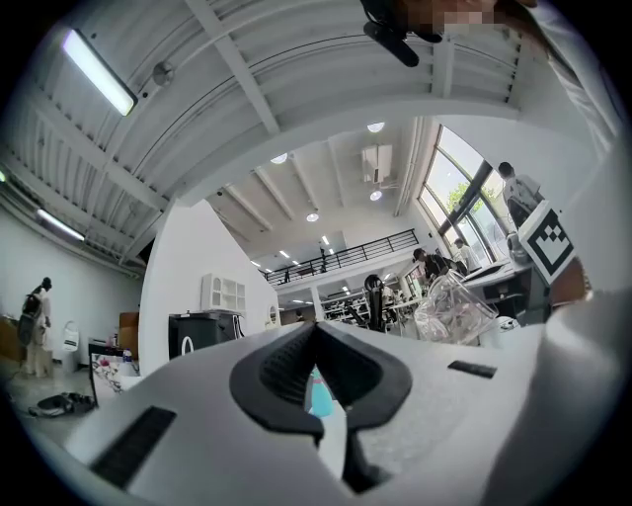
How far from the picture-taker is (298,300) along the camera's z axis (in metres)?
8.361

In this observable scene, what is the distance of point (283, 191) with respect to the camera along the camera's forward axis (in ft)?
21.584

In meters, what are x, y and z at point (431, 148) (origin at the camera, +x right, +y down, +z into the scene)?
(3.848, -3.326, 3.535)

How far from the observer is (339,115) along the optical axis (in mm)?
1069

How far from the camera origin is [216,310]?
1.241 meters

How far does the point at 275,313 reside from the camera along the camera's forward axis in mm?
4653

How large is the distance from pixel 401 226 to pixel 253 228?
7.926 metres

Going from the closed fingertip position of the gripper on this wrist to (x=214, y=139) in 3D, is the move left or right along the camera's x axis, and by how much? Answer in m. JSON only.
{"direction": "left", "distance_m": 1.064}

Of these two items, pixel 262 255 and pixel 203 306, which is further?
pixel 262 255

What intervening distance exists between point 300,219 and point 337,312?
5318 millimetres

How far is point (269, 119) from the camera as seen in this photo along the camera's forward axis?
1.038 m

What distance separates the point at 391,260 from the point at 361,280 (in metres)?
1.951

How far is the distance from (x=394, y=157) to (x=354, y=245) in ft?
14.444

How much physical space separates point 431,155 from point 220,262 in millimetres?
7077

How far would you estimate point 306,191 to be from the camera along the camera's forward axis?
6576 millimetres

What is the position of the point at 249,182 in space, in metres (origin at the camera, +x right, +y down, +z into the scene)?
(-2.709, -2.859, 5.661)

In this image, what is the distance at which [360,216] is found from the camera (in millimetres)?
7521

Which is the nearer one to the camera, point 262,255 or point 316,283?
point 316,283

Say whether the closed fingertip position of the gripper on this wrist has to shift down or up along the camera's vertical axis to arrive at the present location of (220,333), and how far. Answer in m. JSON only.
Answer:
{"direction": "down", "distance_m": 0.735}

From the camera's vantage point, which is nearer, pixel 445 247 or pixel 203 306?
pixel 203 306

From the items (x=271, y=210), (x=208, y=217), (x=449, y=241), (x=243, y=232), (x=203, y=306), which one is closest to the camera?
(x=203, y=306)

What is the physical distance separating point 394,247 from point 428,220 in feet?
6.291

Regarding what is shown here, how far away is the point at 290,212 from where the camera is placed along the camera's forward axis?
7.716 meters

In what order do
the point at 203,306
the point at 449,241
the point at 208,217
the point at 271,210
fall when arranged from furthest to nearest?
1. the point at 271,210
2. the point at 449,241
3. the point at 208,217
4. the point at 203,306

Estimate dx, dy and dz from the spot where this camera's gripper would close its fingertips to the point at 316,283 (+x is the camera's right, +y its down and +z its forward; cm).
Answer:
(12.5, 150.2, 673.0)

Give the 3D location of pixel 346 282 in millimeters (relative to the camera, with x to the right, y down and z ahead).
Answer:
(1671, 1658, 7436)

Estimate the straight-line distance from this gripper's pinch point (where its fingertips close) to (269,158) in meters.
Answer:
1.654
